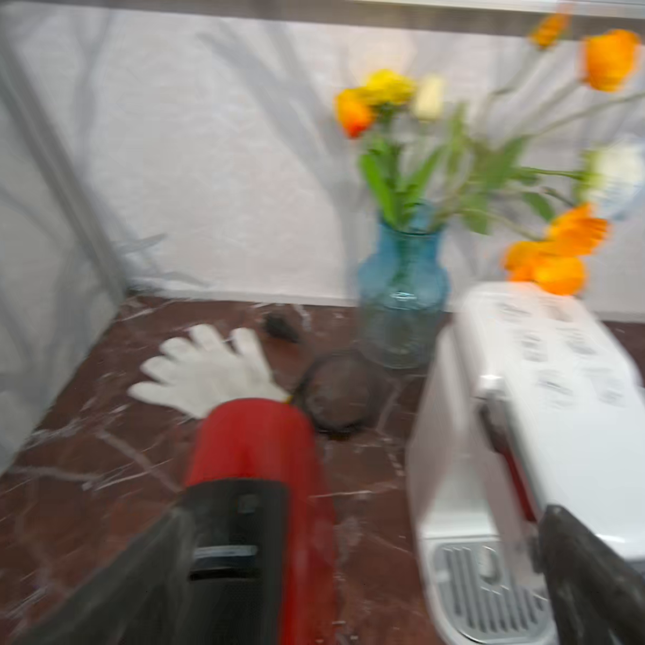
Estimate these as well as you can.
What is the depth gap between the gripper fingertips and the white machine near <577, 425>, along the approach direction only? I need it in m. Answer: roughly 0.086 meters
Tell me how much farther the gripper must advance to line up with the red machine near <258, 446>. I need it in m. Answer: roughly 0.105 meters
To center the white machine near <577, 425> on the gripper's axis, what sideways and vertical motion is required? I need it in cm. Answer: right by 11.4 centimeters and down by 4.6 centimeters
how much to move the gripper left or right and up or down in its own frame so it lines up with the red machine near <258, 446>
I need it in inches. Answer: left by 2.6 inches and down by 3.1 inches
